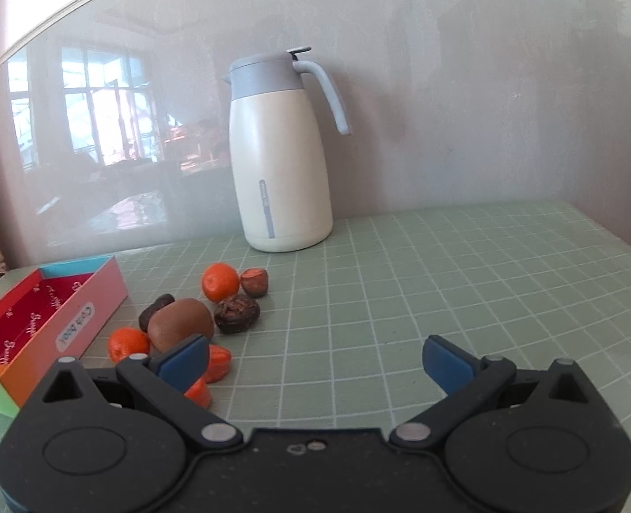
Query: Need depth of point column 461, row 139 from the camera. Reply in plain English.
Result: Judging by eye, point column 461, row 139 is 48.0 cm from the camera.
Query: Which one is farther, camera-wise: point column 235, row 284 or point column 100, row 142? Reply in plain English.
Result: Of point column 235, row 284 and point column 100, row 142, the more remote from the camera is point column 100, row 142.
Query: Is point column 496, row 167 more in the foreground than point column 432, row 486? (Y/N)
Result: N.
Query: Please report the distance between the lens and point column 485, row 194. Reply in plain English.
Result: The distance from the camera to point column 485, row 194 comes out to 51.4 cm.
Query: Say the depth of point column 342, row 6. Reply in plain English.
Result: The z-distance from the camera to point column 342, row 6 is 40.0 cm.
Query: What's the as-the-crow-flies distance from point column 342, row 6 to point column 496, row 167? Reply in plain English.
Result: Taking depth into account, point column 342, row 6 and point column 496, row 167 are 36.6 cm apart.
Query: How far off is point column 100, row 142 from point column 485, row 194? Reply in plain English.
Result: Taking depth into account, point column 485, row 194 and point column 100, row 142 are 70.4 cm apart.
